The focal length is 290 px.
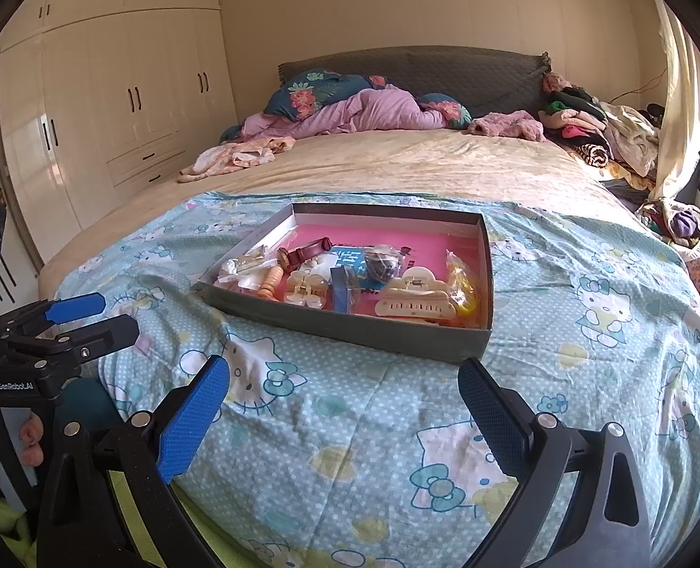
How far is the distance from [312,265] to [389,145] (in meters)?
0.883

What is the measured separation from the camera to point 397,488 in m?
0.151

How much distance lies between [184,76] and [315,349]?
283.1 cm

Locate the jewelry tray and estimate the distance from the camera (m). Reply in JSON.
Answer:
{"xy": [346, 329], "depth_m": 0.242}

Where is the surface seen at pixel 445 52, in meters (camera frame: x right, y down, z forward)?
(0.690, -1.628, 1.424)

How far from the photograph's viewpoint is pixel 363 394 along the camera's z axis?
0.707ft

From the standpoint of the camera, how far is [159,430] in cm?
6.1

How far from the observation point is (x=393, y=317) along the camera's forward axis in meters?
0.271

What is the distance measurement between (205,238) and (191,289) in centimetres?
14.3

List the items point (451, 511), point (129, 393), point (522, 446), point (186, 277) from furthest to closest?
point (186, 277) → point (129, 393) → point (451, 511) → point (522, 446)

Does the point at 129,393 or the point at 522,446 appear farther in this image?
the point at 129,393

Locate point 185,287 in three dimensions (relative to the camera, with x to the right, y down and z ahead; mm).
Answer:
(-222, 5, 339)

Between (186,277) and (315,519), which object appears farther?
(186,277)

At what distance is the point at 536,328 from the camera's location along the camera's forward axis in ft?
0.755

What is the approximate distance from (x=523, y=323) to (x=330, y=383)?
0.628ft

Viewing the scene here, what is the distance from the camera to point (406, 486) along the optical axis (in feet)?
0.494

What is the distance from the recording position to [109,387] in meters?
0.223

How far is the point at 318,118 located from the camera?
54.78 inches
